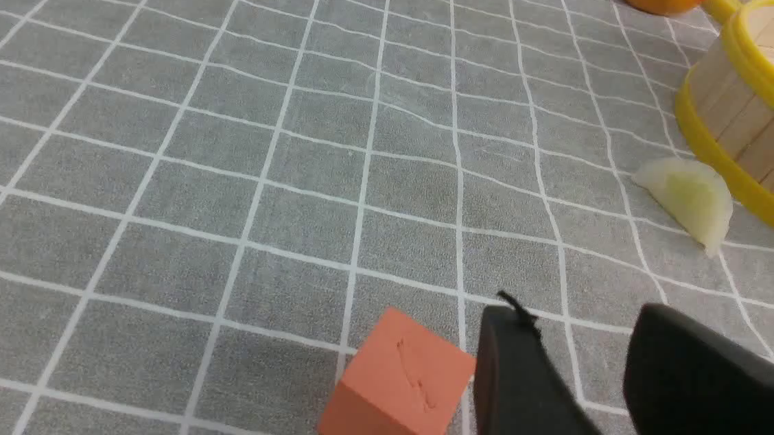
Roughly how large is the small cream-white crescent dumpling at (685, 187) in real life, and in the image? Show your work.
Physical span ≈ 5.5 cm
Edge pixels: (657, 159), (727, 229)
Span in pixels = √((727 - 657)² + (229 - 159)²) = 99 px
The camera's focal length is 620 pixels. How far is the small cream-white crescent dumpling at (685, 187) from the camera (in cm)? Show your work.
Distance = focal length · physical span / span in pixels = 620 · 5.5 / 99 = 34.4 cm
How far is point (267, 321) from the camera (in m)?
0.232
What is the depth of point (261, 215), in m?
0.269
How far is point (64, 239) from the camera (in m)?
0.237
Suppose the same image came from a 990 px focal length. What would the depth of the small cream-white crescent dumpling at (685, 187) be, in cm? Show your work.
Distance = focal length · physical span / span in pixels = 990 · 5.5 / 99 = 55.0 cm
